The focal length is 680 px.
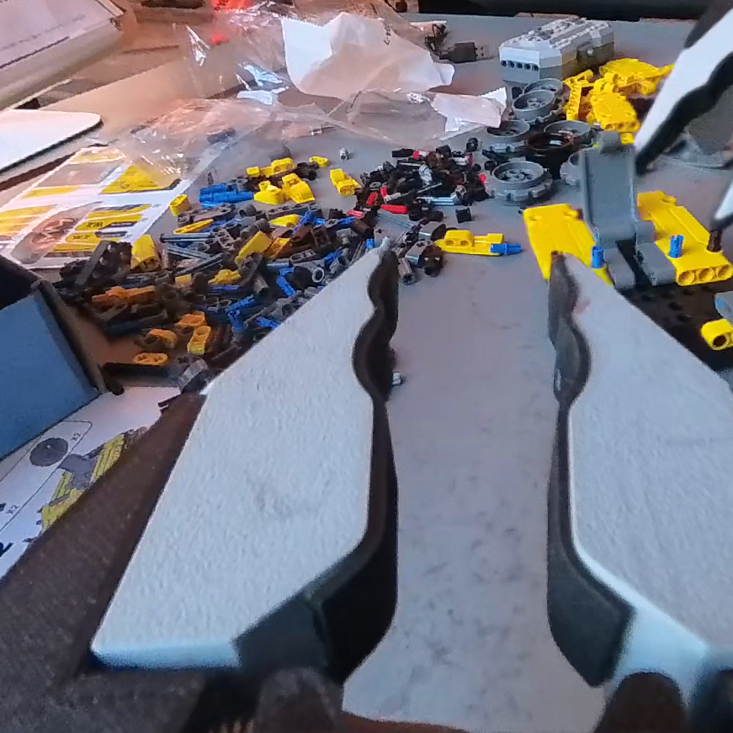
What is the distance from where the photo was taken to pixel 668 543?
0.230 ft

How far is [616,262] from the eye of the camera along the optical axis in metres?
0.253

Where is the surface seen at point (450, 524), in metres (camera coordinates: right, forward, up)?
(0.029, 0.220, -0.050)

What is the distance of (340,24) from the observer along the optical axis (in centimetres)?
47.7

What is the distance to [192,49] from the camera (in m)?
0.559

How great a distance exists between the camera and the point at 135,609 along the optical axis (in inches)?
2.87

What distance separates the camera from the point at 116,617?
73 mm

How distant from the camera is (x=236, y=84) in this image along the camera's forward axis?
1.853ft

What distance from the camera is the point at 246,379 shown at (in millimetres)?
101

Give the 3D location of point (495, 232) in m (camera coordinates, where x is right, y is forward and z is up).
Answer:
(0.073, 0.361, 0.074)

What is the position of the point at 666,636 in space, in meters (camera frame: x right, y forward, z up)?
(0.029, 0.062, -0.026)

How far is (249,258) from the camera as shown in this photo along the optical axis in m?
0.360
